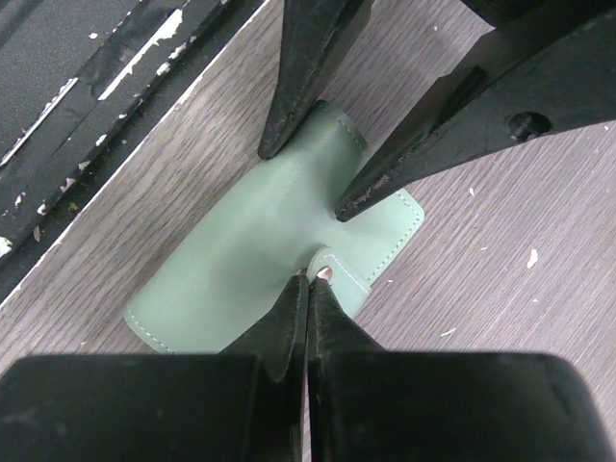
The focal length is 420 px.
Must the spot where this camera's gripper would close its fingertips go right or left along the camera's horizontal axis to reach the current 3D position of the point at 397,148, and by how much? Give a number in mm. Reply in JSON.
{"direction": "right", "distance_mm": 25}

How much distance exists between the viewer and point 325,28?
0.10 m

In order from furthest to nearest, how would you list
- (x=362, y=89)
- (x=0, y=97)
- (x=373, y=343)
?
(x=362, y=89) → (x=0, y=97) → (x=373, y=343)

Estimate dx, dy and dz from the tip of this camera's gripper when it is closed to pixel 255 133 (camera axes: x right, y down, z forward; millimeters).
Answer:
(-20, -58, 16)

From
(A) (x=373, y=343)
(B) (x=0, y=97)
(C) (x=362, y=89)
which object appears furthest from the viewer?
(C) (x=362, y=89)

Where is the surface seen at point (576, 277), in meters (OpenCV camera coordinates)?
(0.163, 0.028, 0.248)

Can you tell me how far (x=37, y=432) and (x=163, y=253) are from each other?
0.452 feet

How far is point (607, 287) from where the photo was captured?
0.26 m

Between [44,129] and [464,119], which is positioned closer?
[464,119]

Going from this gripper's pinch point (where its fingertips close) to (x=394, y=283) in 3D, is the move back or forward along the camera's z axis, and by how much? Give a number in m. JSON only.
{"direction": "forward", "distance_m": 0.054}

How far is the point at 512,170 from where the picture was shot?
21.2cm

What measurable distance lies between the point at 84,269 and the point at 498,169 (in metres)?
0.19

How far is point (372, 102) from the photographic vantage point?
178 millimetres

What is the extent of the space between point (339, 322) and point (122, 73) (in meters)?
0.11

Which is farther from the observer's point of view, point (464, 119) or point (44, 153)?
point (44, 153)

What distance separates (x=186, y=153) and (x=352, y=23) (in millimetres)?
85

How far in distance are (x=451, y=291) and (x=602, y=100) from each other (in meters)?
0.16

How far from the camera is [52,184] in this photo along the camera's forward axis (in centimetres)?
14.5

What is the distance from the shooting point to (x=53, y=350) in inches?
6.21

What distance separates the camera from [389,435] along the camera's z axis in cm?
3.0

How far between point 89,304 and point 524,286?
220 millimetres

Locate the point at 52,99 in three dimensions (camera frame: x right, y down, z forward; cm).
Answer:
(-8.5, -4.4, 13.9)

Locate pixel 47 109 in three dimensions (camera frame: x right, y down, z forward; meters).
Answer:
(-0.087, -0.041, 0.139)

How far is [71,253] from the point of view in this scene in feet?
0.50

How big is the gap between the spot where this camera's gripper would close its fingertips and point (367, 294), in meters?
0.03

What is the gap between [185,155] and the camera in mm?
158

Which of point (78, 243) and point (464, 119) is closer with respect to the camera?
point (464, 119)
